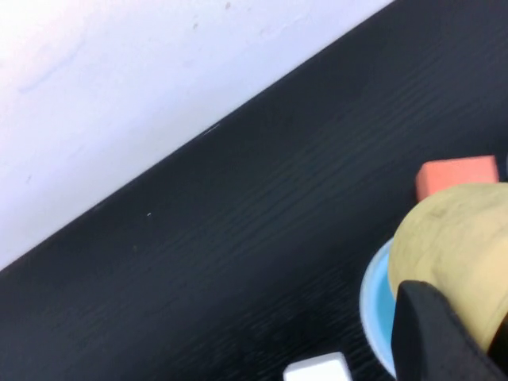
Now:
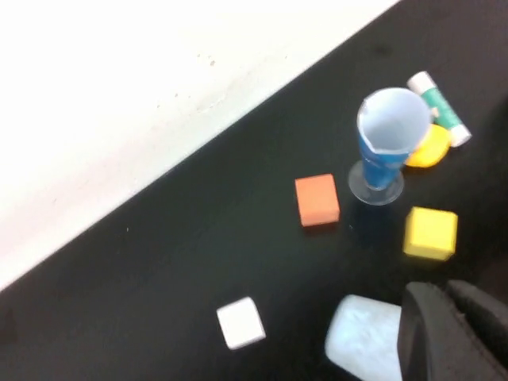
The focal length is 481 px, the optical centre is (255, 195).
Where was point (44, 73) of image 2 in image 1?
out of view
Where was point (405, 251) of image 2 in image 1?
out of view
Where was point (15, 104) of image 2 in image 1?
out of view
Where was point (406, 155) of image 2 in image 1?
out of view
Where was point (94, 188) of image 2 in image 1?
[108, 141]
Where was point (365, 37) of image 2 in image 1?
out of view
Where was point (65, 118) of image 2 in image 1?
[43, 32]
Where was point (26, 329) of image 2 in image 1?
[21, 329]
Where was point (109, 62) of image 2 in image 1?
out of view
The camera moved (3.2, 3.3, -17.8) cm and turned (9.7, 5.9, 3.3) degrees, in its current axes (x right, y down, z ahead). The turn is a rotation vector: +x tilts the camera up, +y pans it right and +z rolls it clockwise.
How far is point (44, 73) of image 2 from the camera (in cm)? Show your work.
Same point in image 1: out of view, so can't triangulate
Estimated depth ≈ 35.7 cm
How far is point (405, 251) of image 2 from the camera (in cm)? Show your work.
Same point in image 1: out of view, so can't triangulate
Estimated depth ≈ 47.1 cm
